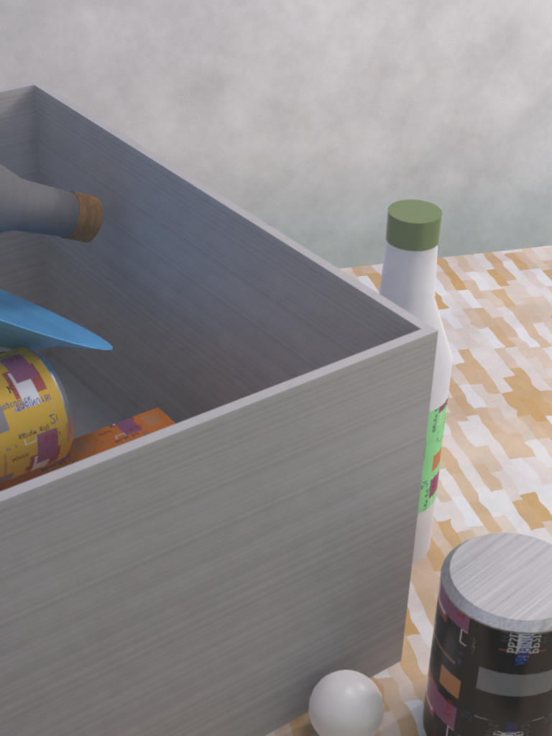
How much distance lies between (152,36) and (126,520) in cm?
62.5

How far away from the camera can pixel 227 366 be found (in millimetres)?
829

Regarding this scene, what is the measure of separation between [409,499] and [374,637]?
90mm

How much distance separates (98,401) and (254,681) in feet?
1.115

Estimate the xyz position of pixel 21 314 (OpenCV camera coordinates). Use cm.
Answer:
(-15.9, -3.4, 85.7)

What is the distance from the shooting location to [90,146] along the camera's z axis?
2.904ft

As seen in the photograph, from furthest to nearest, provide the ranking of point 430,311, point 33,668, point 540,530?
point 540,530
point 430,311
point 33,668

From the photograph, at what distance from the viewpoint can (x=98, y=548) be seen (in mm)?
588

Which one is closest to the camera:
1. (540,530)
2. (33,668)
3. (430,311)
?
(33,668)

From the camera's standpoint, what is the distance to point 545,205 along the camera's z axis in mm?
1314

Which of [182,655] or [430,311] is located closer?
[182,655]

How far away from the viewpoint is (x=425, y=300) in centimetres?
76.7

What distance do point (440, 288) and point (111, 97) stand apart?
0.318m

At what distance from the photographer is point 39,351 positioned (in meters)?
1.029

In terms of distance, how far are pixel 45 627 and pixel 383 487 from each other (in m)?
0.194

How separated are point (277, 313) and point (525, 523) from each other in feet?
0.803

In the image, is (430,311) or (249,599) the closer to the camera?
(249,599)

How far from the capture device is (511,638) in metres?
0.655

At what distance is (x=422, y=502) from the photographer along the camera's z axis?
0.830 metres

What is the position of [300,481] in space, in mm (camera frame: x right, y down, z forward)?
(12, 54, 652)

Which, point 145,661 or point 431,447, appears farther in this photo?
point 431,447

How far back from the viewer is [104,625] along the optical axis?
61.3 cm

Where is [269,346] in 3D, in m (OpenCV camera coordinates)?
(-0.004, -0.013, 0.783)
